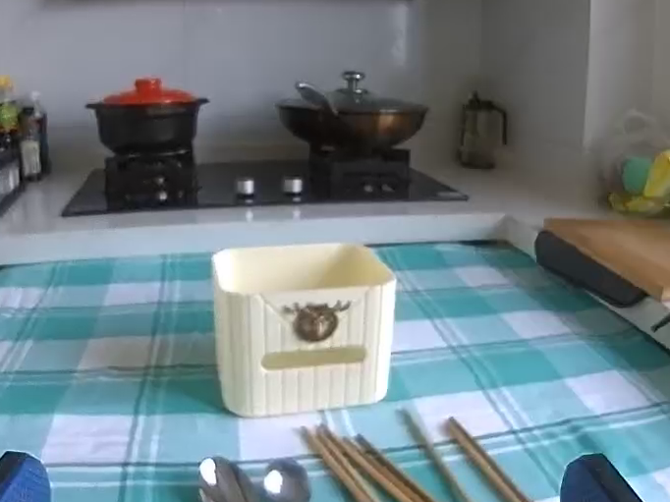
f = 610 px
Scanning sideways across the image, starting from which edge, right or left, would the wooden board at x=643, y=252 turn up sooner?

Right

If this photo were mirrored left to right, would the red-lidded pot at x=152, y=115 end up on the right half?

Yes

